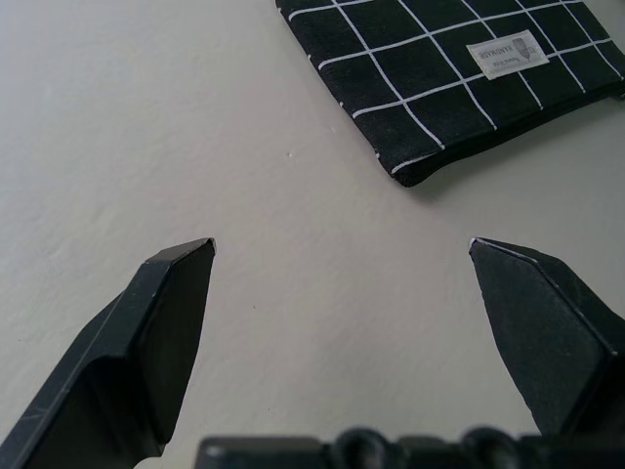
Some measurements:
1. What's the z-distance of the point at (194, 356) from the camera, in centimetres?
8.7 cm
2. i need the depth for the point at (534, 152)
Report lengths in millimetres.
214 mm
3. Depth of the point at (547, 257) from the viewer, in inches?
3.1 in
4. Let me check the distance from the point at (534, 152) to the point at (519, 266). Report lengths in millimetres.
165 mm
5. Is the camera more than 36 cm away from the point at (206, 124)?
no
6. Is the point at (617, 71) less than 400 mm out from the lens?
yes
